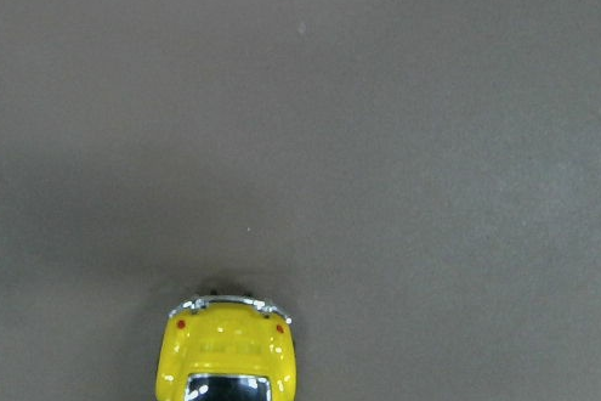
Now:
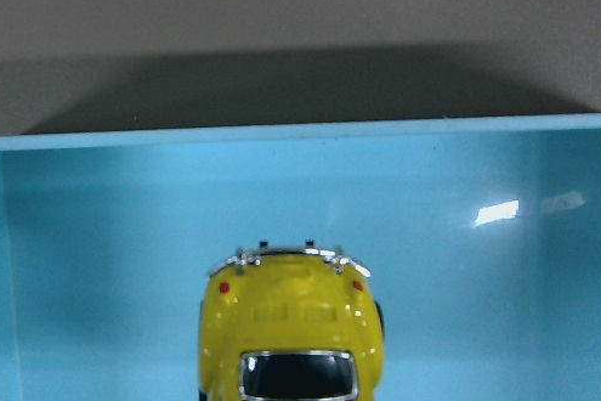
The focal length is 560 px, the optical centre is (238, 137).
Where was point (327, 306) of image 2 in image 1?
moved
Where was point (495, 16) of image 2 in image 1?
out of view
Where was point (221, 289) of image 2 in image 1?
moved
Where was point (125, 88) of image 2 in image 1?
out of view
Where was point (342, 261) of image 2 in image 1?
moved
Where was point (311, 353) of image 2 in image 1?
moved
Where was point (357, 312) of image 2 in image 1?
moved
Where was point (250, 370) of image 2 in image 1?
moved
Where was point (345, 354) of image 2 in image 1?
moved
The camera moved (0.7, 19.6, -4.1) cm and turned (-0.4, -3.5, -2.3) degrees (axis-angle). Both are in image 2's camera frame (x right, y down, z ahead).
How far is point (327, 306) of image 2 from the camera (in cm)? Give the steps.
Match in image 1: it moved, so can't triangulate
Depth by eye ≈ 12.4 cm
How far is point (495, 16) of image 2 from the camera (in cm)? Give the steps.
Match in image 1: out of view, so can't triangulate
Depth by eye ≈ 24.0 cm
